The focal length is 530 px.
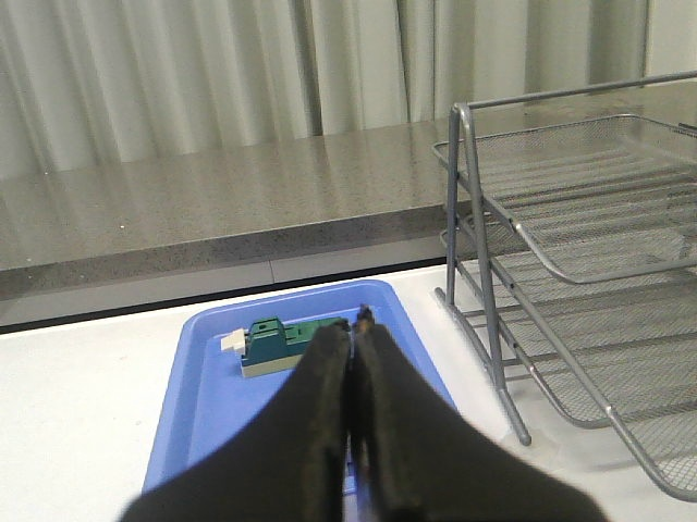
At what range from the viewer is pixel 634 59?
1289mm

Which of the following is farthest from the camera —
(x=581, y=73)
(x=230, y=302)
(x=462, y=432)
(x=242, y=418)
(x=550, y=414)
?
(x=581, y=73)

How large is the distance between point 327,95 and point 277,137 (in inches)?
6.57

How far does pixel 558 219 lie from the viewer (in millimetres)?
520

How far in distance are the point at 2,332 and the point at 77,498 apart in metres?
0.403

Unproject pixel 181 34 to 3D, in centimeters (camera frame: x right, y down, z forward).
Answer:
(-37.7, -45.5, 120.6)

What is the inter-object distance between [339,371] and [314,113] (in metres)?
1.255

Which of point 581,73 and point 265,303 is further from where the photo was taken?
point 581,73

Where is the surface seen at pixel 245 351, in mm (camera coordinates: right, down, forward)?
(-111, 123, 574)

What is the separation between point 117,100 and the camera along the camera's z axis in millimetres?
1243

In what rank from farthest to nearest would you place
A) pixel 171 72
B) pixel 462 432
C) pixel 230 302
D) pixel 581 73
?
pixel 581 73
pixel 171 72
pixel 230 302
pixel 462 432

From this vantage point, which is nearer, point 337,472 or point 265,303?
point 337,472

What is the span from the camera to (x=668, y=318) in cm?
56.6

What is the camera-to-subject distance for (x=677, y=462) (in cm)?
41.3

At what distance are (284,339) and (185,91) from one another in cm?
86.0

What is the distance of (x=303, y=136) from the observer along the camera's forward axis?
4.274 ft

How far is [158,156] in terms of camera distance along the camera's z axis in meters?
1.330

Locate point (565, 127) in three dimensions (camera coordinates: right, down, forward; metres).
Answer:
(0.281, -0.142, 0.698)

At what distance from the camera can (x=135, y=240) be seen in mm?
761

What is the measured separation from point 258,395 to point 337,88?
0.898 m

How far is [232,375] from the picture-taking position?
1.929 ft

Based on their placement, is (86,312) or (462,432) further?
(86,312)

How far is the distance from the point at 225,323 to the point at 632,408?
1.476ft
